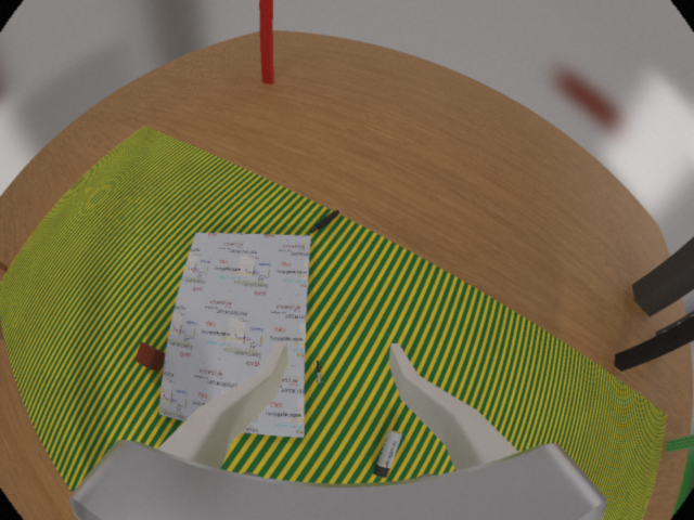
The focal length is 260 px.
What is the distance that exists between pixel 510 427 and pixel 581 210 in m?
2.443

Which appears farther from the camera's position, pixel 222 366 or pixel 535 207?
pixel 535 207

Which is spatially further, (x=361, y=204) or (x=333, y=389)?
(x=361, y=204)

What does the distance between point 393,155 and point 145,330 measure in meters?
1.545

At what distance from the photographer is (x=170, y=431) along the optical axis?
185 mm

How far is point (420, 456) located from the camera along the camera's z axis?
20.6 cm

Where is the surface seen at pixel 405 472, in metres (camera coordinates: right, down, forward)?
(0.059, 0.217, 0.195)

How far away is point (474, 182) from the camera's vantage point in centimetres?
147.2

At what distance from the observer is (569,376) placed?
256mm

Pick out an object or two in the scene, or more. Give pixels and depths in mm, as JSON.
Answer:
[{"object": "cube", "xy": [150, 356], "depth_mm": 202}, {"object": "book", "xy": [239, 325], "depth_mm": 250}, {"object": "plug", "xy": [324, 221], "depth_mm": 333}, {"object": "battery", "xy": [387, 454], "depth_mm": 195}]

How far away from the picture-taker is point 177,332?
0.768 feet

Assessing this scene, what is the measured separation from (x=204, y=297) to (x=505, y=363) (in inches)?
14.67

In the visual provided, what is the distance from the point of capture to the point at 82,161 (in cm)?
127.6

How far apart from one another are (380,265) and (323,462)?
0.766 feet

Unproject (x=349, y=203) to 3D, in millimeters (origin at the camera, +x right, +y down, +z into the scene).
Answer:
(13, -277, 1235)

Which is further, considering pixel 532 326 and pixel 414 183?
pixel 414 183

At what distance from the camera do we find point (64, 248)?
262mm

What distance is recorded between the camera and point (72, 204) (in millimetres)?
311
